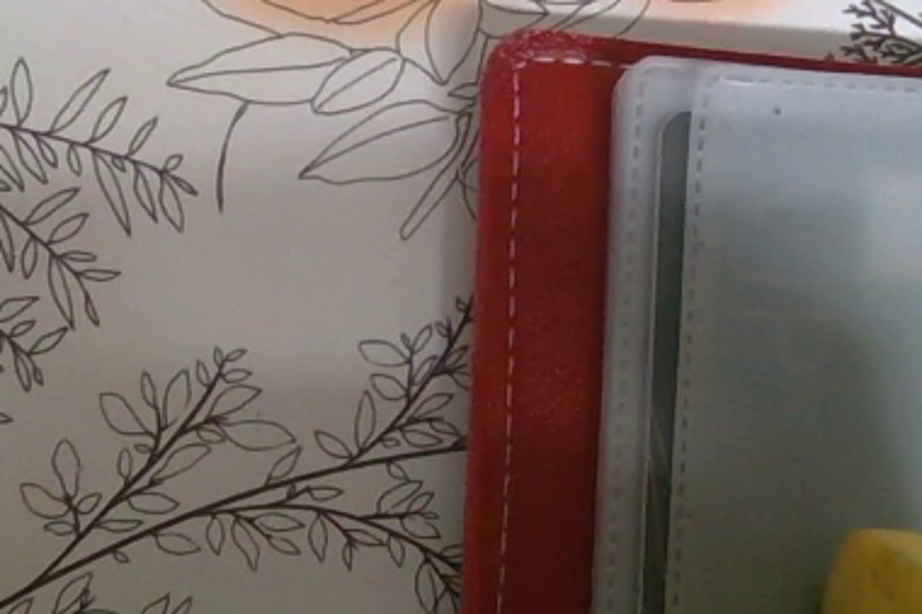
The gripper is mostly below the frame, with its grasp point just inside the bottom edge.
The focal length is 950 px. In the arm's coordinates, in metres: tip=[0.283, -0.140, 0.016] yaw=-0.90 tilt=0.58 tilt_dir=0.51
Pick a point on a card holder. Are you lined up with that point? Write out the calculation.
Card holder: pixel (547, 384)
Going straight down, the gripper lands at: (372, 573)
Error right in the image ~ 0.018 m
Error up in the image ~ 0.019 m
Image right, in the arm's axes = (cos(yaw), sin(yaw)) = (cos(-0.90), sin(-0.90)) = (0.622, -0.783)
Image up, in the arm's axes = (-sin(yaw), cos(yaw)) = (0.783, 0.622)
Move = error right * image right + error up * image up = 0.018 * (0.622, -0.783) + 0.019 * (0.783, 0.622) = (0.026, -0.002) m
Goal = tip + move = (0.283, -0.140) + (0.026, -0.002) = (0.309, -0.142) m
Length of the move = sqrt(0.026**2 + (-0.002)**2) = 0.026 m
Lined up (within 0.02 m)? 0.026 >= 0.02, so no
